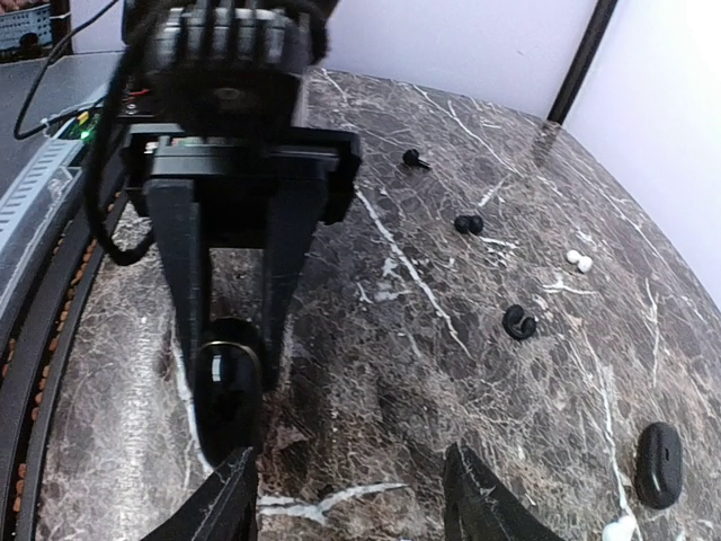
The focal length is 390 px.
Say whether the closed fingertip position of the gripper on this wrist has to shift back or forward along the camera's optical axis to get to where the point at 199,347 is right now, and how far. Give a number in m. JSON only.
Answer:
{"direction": "forward", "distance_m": 0.022}

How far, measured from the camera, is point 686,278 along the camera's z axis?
39.3 cm

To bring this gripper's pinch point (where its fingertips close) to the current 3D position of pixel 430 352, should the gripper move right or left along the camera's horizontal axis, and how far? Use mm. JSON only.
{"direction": "right", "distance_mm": 50}

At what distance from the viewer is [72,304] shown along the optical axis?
197 millimetres

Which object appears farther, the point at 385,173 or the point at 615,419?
the point at 385,173

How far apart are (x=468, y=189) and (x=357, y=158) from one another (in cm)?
26.4

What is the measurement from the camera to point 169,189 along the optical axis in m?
0.127

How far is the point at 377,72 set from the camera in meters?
0.644

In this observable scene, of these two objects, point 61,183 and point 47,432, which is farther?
point 61,183

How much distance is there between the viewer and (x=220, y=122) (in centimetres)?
9.7

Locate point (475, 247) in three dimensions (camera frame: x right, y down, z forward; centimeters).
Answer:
(10.8, -2.1, 31.9)

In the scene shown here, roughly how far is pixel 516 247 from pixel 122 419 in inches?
13.08

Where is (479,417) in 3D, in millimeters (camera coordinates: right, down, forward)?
(76, 85, 206)

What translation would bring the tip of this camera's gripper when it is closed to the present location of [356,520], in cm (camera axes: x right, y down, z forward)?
(0.3, 6.4, 6.1)

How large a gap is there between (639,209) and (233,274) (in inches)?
24.35

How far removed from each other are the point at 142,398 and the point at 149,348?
0.030 metres

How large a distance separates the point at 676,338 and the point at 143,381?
0.465 meters

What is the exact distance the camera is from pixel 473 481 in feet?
0.239

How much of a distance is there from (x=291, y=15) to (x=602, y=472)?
0.279 meters

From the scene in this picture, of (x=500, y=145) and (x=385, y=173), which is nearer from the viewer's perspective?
(x=385, y=173)

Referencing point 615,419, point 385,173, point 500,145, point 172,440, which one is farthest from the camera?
point 500,145

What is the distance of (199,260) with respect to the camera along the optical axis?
13.2 centimetres

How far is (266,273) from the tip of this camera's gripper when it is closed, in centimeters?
7.5

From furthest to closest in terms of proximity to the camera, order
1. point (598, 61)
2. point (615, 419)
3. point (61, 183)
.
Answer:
point (598, 61), point (61, 183), point (615, 419)

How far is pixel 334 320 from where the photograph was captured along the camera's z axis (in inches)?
9.25

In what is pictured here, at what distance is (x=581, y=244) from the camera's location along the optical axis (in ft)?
1.217

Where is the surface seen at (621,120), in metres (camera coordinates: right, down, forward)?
(0.517, -0.288, 0.570)
